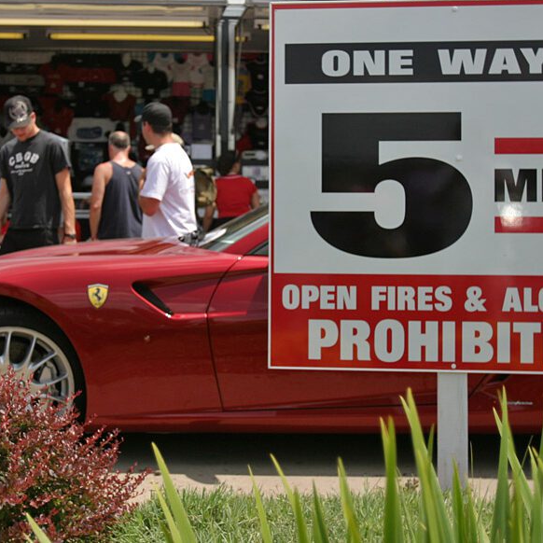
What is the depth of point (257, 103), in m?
10.60
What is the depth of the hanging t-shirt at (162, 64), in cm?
1071.9
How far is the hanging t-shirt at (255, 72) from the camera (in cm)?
1053.1
